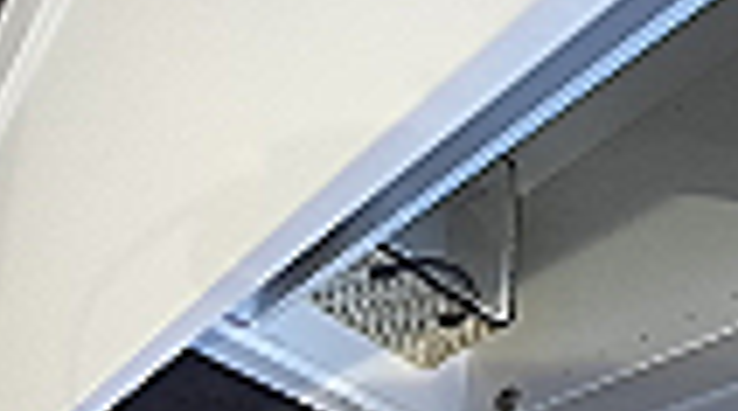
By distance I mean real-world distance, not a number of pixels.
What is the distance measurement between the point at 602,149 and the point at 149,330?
1.051m

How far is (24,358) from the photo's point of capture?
14.38 inches

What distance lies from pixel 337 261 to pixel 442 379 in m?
0.413

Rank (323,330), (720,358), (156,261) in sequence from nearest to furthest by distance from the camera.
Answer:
(156,261), (720,358), (323,330)

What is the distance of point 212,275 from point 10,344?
0.240 metres

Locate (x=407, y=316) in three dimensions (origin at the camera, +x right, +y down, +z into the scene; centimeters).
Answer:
(5.9, 16.9, 94.0)

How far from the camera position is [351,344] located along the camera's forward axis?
3.182 feet

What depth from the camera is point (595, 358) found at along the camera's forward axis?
863 mm

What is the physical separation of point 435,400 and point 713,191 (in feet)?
1.785

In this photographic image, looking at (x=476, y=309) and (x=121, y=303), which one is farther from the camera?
(x=476, y=309)

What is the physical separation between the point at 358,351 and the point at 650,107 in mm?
679

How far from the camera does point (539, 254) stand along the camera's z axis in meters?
1.115

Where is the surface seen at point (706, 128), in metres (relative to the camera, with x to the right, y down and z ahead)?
(0.539, -0.123, 0.948)

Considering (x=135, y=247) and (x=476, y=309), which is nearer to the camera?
(x=135, y=247)

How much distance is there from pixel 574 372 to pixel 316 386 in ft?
1.244

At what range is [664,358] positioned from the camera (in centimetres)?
76.7

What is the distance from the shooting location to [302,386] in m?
0.924

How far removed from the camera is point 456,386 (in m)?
1.065

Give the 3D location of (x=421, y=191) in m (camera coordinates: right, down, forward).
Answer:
(0.056, -0.014, 0.656)

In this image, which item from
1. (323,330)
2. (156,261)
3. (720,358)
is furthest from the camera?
(323,330)

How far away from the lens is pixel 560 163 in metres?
1.214

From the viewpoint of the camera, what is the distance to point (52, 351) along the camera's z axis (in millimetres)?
330

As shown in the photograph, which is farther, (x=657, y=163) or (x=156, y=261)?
(x=657, y=163)
